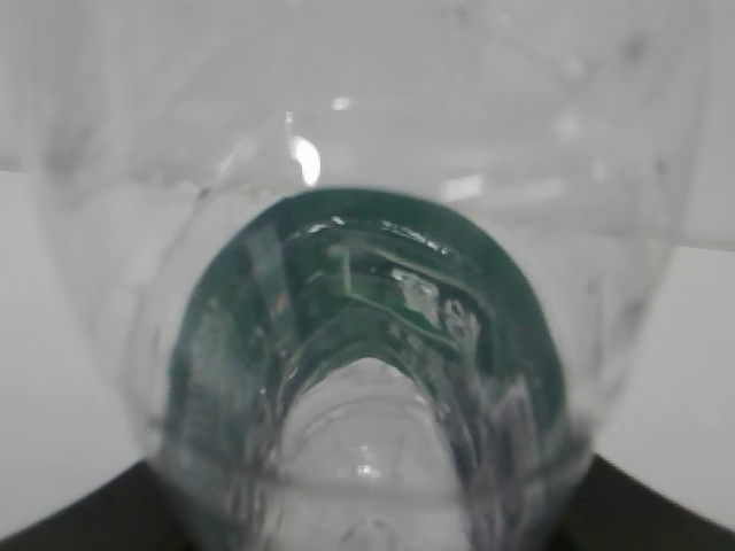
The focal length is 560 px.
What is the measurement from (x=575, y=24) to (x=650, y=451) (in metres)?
0.254

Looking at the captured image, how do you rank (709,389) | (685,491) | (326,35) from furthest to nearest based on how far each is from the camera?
(326,35)
(709,389)
(685,491)

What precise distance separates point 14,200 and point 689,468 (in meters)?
0.429

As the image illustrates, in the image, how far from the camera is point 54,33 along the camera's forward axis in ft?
1.202

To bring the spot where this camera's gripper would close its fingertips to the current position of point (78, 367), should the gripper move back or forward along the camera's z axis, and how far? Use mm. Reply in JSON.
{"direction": "forward", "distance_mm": 152}

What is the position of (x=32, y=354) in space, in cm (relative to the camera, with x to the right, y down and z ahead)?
(-16.5, 4.8, 27.7)

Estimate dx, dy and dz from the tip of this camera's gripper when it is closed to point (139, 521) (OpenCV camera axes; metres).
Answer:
(-0.025, 0.004, -0.058)

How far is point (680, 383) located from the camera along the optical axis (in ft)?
0.975

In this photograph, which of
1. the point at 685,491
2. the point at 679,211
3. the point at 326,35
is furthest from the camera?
the point at 679,211

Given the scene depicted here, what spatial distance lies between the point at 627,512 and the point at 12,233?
389 millimetres

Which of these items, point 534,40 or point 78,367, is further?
point 534,40

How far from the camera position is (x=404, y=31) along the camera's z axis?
352 mm

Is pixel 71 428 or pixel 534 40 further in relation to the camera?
pixel 534 40

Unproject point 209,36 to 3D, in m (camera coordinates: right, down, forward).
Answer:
(-0.100, -0.137, 0.354)

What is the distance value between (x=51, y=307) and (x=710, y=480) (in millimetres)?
334

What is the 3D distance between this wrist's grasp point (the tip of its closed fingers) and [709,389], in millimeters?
252

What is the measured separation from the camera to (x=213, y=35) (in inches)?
13.94

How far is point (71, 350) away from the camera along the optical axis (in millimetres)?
281

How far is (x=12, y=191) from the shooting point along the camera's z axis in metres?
0.397

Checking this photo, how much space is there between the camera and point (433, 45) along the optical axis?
353mm

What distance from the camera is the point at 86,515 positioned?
0.214 ft

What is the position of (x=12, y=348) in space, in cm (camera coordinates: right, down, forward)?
(-17.6, 4.6, 27.9)

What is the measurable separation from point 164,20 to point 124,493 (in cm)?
35.4

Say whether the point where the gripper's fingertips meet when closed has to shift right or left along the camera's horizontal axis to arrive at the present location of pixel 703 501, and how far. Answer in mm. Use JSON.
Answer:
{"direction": "right", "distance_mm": 143}

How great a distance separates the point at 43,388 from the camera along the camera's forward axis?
26.1cm

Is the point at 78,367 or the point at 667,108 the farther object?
the point at 667,108
